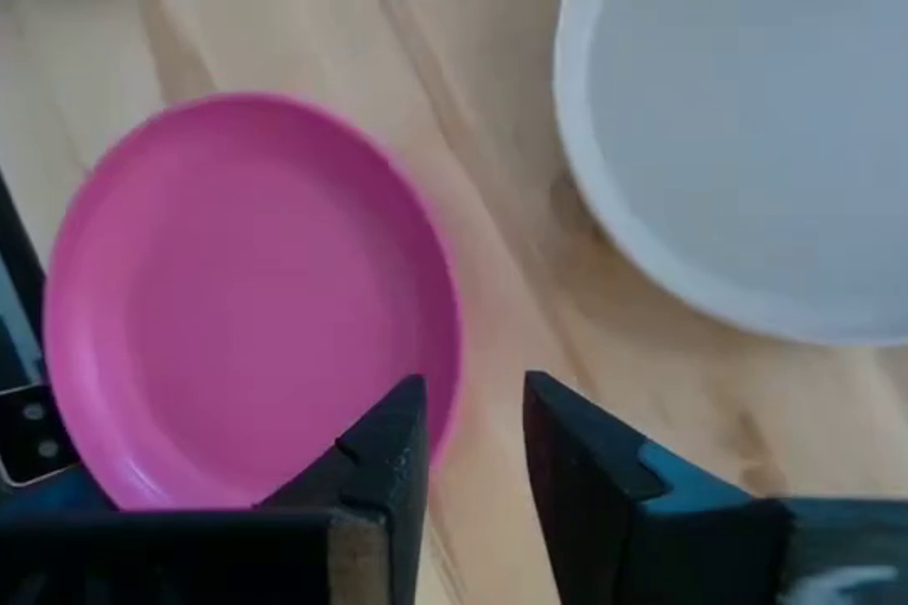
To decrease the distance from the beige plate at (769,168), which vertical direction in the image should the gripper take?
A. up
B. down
A
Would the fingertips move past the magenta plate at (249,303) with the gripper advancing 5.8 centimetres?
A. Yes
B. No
B
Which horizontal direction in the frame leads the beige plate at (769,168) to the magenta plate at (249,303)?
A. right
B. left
B
